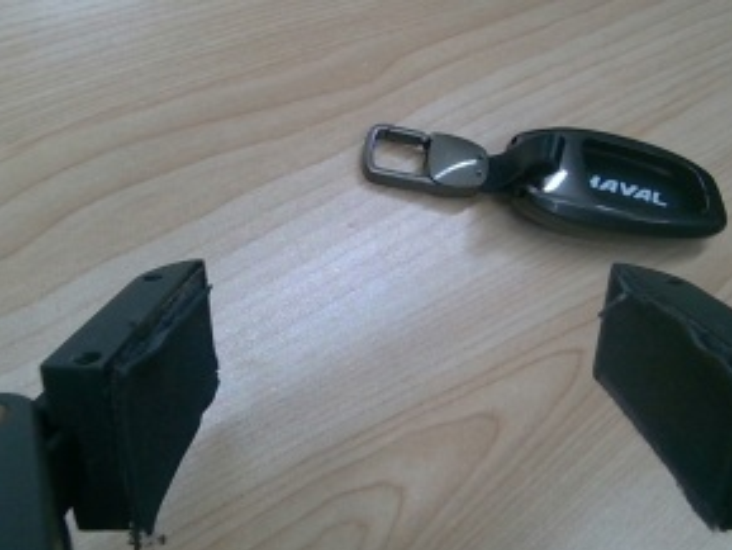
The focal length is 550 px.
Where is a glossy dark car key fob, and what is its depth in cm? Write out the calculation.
Location: (591, 178)
Endpoints: (541, 221), (550, 130)
Size in pixels = √((550 - 541)² + (221 - 130)²) = 91 px
Physical size ≈ 3.2 cm
Depth = focal length · physical size / size in pixels = 550 · 3.2 / 91 = 19.3 cm
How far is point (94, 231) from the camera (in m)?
0.156
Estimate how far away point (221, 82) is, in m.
0.186
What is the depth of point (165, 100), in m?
0.178
